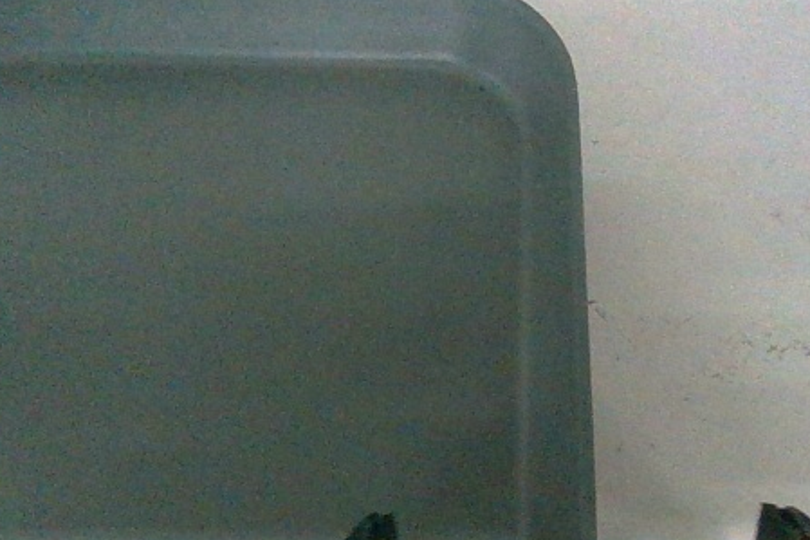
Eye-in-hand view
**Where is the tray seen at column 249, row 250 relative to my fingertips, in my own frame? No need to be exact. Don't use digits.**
Left by fifty-seven millimetres, then up by twenty-three millimetres, then forward by fifty millimetres

